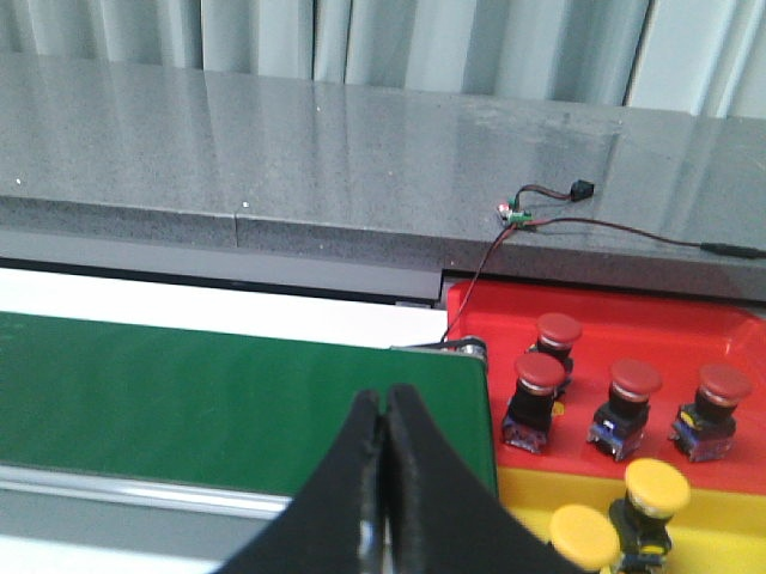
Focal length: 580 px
Input: Look at the red tray at x=676, y=335. Is the yellow button at x=658, y=489 farther from the camera than that, or closer?
[a] closer
[b] farther
Output: [a]
Input: Quick check: is the red button at x=557, y=328 too wide for fingers that open to 2 cm?
[a] Yes
[b] No
Output: [a]
Input: To get to the red tray at x=676, y=335, must the red button at x=557, y=328 move right or left in the picture?
[a] right
[b] left
Output: [a]
Input: To get to the red tray at x=676, y=335, does the yellow button at x=658, y=489 need to travel up or down in the frame?
[a] down
[b] up
Output: [b]
